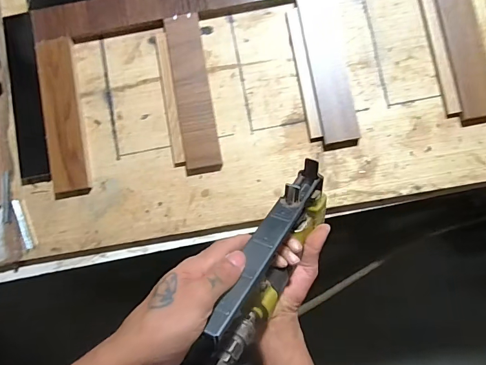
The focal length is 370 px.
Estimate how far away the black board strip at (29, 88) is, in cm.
64.0
